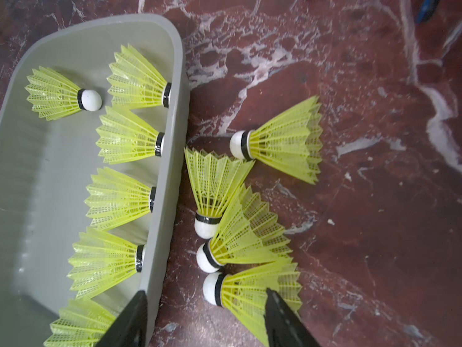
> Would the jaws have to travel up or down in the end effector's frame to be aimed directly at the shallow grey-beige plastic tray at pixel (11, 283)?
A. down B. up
A.
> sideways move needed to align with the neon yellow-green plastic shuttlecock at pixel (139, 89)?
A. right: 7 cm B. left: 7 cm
B.
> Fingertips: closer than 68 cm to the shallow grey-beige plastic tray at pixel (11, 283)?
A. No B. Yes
B.
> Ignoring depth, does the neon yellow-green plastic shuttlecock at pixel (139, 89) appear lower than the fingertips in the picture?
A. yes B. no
B.
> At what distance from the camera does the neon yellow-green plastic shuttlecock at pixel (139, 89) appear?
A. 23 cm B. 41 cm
A.
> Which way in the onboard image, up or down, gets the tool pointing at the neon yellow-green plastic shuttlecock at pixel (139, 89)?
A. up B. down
A.
